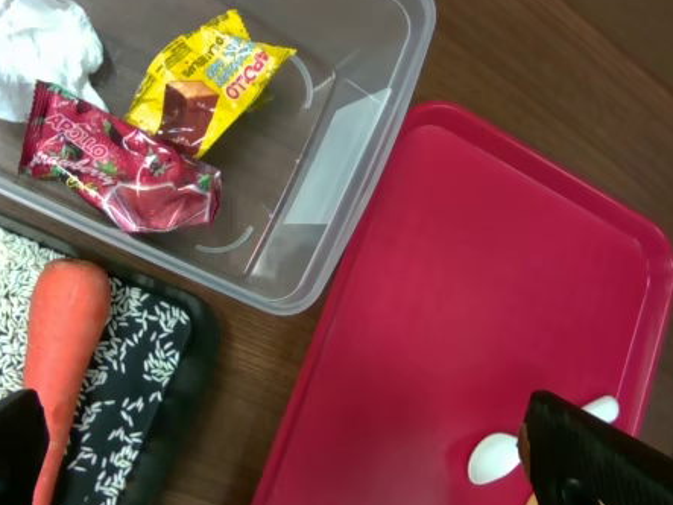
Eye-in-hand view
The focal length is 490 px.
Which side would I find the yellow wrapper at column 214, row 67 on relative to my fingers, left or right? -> Left.
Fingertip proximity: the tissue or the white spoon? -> The tissue.
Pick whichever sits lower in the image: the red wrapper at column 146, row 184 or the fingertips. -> The fingertips.
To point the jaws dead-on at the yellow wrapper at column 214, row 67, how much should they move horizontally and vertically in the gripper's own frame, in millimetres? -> 41 mm to the left; 38 mm up.
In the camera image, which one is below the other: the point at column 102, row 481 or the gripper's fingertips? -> The point at column 102, row 481.
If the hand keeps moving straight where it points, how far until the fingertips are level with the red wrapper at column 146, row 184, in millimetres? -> Around 177 mm.
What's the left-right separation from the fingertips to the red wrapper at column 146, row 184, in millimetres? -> 74 mm to the left.
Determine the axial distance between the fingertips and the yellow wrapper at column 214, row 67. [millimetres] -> Around 221 mm.
